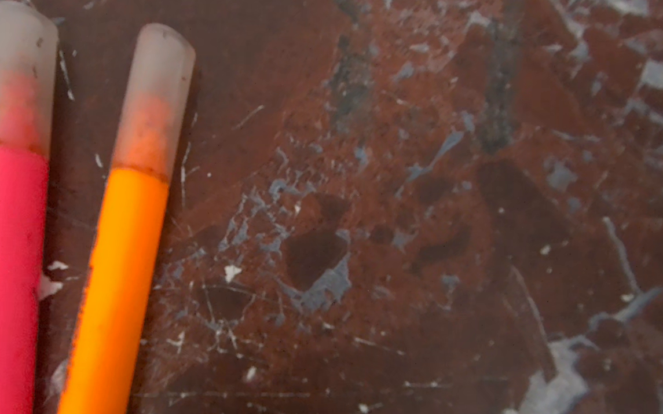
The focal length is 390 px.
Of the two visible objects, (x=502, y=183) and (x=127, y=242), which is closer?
(x=127, y=242)

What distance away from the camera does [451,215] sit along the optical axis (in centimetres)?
11.4

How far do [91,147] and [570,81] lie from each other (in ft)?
0.45

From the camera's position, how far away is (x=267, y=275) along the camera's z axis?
0.333 ft

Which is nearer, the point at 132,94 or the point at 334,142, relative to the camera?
the point at 132,94

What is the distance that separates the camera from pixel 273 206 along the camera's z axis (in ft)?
0.34

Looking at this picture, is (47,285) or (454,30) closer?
(47,285)

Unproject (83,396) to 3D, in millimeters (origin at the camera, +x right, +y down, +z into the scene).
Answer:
(-55, 39, 76)

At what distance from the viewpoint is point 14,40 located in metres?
0.09

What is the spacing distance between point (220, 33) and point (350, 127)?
0.04 metres

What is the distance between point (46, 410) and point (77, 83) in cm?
8.3

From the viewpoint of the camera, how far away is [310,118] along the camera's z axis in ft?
0.37

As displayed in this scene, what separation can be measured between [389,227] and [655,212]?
7.2 cm

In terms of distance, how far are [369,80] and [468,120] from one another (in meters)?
0.03

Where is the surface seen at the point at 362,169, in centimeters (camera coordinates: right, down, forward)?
(0.7, -0.9, 11.2)

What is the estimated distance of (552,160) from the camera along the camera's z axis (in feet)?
0.40

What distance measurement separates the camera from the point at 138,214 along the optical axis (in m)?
0.09

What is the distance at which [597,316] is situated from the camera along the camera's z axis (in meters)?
0.12

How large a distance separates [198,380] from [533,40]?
129mm

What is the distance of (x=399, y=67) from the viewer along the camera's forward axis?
119mm

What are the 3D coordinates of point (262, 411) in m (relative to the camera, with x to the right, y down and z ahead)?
(-0.018, 0.049, 0.095)
